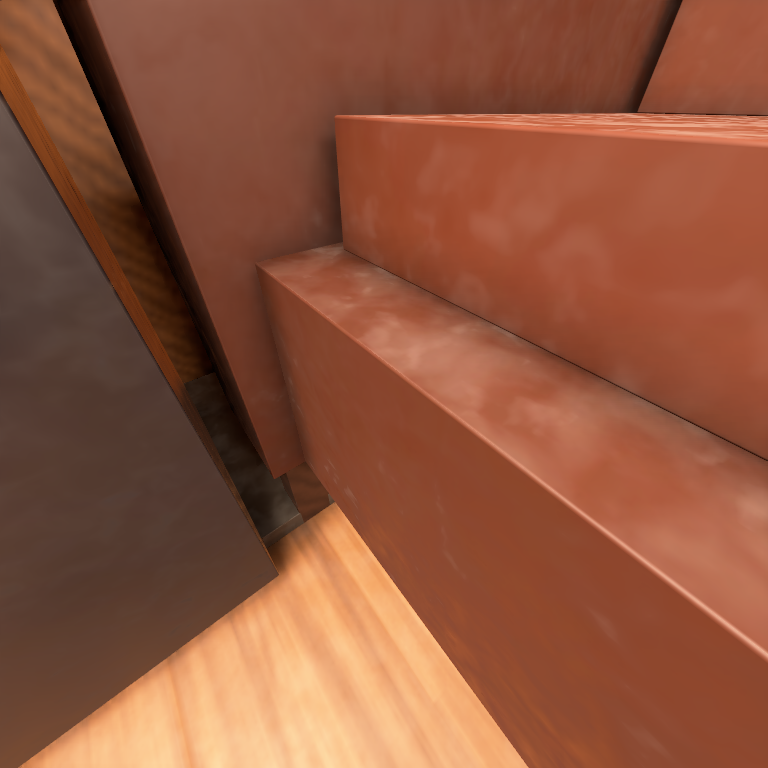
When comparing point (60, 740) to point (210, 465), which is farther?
point (60, 740)

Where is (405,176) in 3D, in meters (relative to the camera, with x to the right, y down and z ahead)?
(0.014, -0.138, 0.213)

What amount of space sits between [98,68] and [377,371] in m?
0.28

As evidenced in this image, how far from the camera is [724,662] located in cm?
9.3

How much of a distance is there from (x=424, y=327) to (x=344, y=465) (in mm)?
180

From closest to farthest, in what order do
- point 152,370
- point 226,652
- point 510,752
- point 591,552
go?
point 591,552 → point 152,370 → point 510,752 → point 226,652

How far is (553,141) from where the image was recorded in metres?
0.14

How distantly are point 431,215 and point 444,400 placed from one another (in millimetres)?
131

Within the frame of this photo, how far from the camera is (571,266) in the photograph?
155mm

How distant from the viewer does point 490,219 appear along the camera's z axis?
0.584ft

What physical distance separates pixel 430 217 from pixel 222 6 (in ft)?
0.58

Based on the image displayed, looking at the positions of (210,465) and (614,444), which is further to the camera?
(210,465)

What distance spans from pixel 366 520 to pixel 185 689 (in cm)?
36.6

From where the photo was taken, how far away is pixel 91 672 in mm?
340

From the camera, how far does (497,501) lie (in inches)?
5.77

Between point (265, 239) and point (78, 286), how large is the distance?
0.14 meters

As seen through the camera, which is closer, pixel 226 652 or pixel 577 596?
pixel 577 596

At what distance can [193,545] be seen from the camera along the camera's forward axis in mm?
336

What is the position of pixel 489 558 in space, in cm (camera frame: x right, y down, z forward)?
(5.7, 9.5, 17.3)

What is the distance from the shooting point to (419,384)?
162mm

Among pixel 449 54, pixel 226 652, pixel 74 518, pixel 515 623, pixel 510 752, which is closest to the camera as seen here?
pixel 515 623

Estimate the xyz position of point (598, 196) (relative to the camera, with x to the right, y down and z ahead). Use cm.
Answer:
(9.1, -8.0, 13.6)

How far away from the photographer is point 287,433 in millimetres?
424
